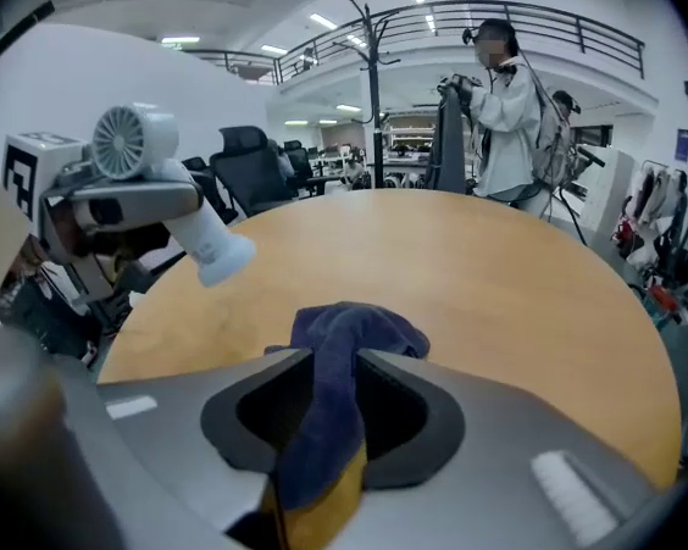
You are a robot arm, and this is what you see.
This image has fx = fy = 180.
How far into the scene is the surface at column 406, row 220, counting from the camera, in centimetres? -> ~39.5 centimetres
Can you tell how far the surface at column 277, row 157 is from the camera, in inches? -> ~41.4 inches
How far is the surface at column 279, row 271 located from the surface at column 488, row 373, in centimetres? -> ~28.5 centimetres
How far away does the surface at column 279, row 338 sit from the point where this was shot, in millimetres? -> ~181 millimetres
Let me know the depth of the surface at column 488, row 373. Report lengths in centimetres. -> ~12.6 centimetres
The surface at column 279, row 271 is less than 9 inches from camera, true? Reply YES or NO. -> NO
